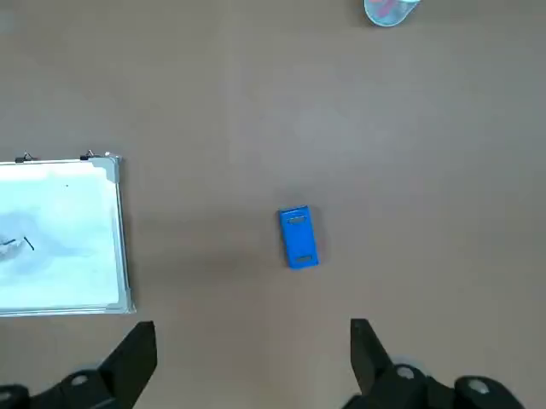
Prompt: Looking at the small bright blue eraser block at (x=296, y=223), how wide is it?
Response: around 5.5 cm

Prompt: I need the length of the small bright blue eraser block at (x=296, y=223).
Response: around 10.8 cm

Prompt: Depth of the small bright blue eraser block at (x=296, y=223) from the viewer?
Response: around 58.5 cm

